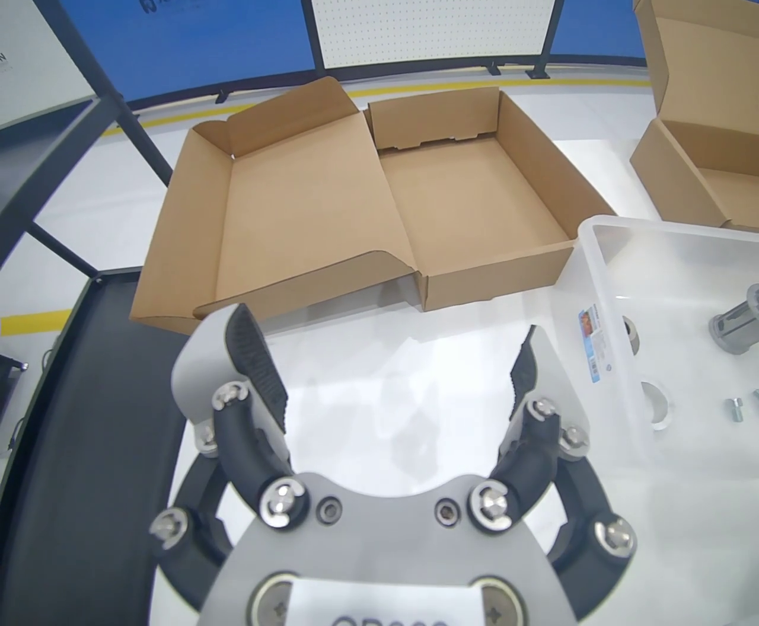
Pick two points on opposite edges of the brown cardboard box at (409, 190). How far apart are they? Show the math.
True size ≈ 44.0 cm
Endpoints: (160, 214), (579, 174)
Size in the image = sqrt((579 - 160)^2 + (214 - 174)^2) = 421 px
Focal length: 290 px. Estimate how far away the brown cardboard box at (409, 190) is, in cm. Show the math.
Distance from the camera = focal length * true size / size in the image = 290 * 44.0 / 421 = 30.3 cm
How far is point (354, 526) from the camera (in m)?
0.058
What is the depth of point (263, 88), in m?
1.467
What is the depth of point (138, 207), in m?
1.070
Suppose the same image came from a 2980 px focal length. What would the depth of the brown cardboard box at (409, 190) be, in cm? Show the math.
Distance from the camera = focal length * true size / size in the image = 2980 * 44.0 / 421 = 311.4 cm
